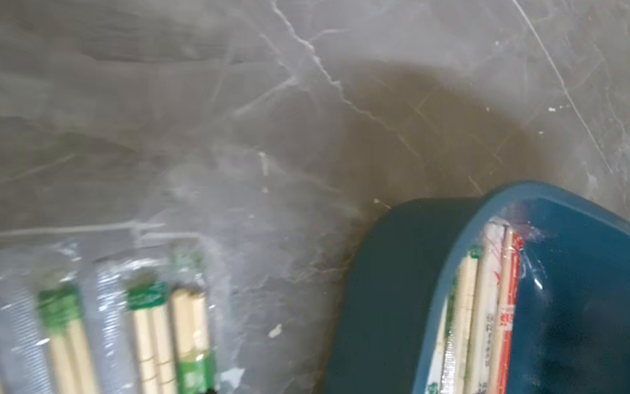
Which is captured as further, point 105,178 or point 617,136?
point 617,136

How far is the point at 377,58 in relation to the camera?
7.56 inches

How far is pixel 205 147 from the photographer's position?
15.7 cm

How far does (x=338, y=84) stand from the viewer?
0.599 ft

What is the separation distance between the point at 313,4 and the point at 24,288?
0.445ft

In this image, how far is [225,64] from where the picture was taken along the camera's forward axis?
159 mm

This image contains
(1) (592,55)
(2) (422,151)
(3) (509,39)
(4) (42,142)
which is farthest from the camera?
(1) (592,55)

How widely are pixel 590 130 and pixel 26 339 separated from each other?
0.310m

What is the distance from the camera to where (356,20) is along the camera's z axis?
0.185 metres

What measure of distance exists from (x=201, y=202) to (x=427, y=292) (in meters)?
0.083

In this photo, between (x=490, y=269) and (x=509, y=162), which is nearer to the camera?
(x=490, y=269)

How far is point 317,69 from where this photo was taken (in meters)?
0.177

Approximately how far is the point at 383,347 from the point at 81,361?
9.7 cm

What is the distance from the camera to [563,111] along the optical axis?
0.861ft

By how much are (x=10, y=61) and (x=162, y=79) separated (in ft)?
0.137

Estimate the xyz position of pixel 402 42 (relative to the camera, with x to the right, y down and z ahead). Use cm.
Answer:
(4.0, -6.7, 19.8)

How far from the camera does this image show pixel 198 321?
0.512 feet

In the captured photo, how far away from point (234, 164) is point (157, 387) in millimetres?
74

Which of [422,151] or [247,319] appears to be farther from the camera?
[422,151]

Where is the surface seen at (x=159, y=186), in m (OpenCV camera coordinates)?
(-0.052, -0.004, 0.151)

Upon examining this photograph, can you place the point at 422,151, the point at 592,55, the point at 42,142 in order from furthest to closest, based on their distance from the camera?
the point at 592,55 > the point at 422,151 > the point at 42,142

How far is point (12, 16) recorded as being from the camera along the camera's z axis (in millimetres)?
128

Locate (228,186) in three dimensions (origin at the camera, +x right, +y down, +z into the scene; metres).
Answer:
(-0.031, -0.004, 0.163)
